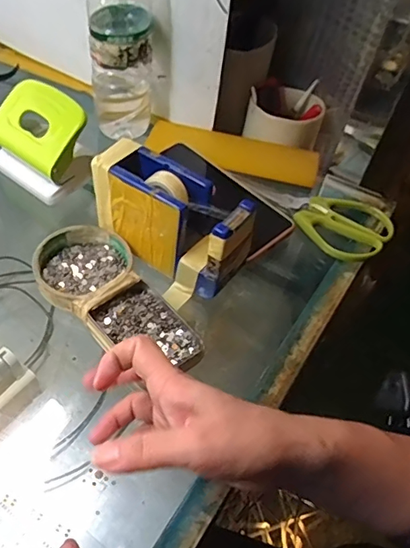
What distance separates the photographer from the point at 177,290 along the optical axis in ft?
1.404

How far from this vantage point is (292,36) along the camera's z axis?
60.1 centimetres

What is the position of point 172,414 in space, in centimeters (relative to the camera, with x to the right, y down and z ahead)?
(-1.9, 7.9, 26.5)

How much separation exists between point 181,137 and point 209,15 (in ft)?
0.410

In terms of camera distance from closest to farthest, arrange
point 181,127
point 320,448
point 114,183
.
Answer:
point 320,448 → point 114,183 → point 181,127

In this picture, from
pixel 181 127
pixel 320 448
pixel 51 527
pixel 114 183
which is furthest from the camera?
pixel 181 127

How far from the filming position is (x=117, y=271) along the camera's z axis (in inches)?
16.98

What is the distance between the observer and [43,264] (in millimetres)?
421

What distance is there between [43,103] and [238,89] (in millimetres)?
221

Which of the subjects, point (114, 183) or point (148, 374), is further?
point (114, 183)

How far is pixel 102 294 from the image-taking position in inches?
15.35

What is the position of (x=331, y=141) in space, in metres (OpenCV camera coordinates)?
(0.141, -0.148, 0.608)

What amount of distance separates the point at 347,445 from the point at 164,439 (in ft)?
0.345

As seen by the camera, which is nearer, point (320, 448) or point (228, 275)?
point (320, 448)

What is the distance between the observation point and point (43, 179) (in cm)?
48.9

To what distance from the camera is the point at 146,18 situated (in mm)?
523

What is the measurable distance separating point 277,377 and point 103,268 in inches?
7.01

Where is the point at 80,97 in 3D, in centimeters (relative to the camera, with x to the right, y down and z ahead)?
(-16.5, -22.5, 64.8)

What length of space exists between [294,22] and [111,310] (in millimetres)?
400

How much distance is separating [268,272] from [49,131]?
344mm

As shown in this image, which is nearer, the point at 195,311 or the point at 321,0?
the point at 195,311

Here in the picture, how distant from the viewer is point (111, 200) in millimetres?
414

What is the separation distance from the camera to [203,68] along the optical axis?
54.0cm
